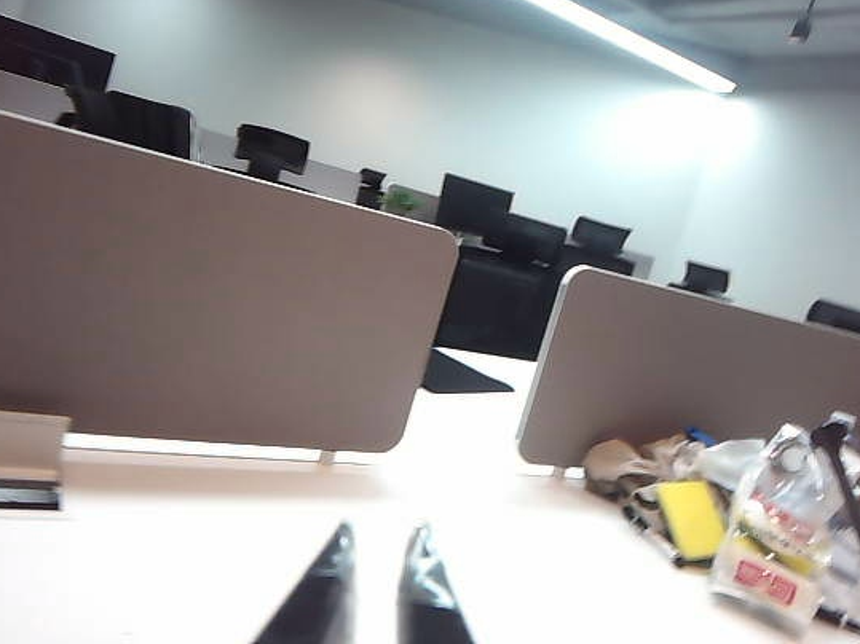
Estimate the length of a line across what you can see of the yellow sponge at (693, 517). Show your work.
True size ≈ 7.5 cm
Endpoints: (668, 527), (716, 508)
Apparent size = √((716 - 668)² + (527 - 508)²) = 52 px
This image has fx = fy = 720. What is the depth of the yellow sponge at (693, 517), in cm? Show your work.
Depth = focal length × true size / apparent size = 720 × 7.5 / 52 = 103.8 cm
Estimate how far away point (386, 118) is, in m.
5.247
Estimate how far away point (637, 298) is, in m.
1.139
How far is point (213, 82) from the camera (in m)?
5.157
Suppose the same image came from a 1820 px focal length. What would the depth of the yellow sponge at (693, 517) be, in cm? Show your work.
Depth = focal length × true size / apparent size = 1820 × 7.5 / 52 = 262.5 cm
